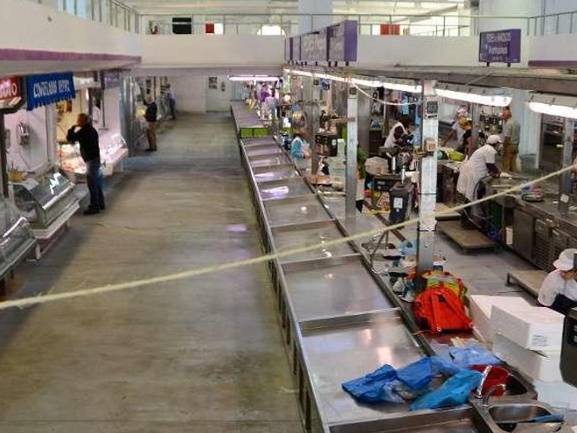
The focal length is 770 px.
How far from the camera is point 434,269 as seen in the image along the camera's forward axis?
6.54 m

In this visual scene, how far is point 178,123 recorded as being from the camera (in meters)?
33.9

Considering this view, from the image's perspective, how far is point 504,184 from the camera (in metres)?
11.7

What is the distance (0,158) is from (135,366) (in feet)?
14.7

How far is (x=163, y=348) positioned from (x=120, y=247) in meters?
4.29

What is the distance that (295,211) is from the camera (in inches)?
423

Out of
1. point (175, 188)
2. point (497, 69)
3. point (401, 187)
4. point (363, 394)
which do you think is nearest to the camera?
point (363, 394)

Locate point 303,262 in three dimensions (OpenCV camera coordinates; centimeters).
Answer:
(16, 47, 780)

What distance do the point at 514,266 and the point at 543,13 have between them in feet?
39.1

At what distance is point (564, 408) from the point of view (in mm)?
4579

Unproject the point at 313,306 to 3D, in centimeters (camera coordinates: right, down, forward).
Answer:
(21, 77, 656)

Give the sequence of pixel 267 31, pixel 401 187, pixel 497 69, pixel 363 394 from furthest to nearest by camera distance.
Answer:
pixel 267 31, pixel 401 187, pixel 497 69, pixel 363 394

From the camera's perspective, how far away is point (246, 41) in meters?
19.0

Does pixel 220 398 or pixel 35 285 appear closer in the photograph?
pixel 220 398

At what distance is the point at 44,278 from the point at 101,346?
2689mm

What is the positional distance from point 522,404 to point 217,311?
15.6ft

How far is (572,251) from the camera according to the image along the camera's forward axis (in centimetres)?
676

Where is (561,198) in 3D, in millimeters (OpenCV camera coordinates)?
(3399, -228, 9607)

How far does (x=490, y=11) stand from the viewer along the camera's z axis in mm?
22730

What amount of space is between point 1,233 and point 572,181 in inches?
283

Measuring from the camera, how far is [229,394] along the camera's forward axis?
21.2 feet

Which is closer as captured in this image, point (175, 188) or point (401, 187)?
point (401, 187)

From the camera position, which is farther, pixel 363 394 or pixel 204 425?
pixel 204 425
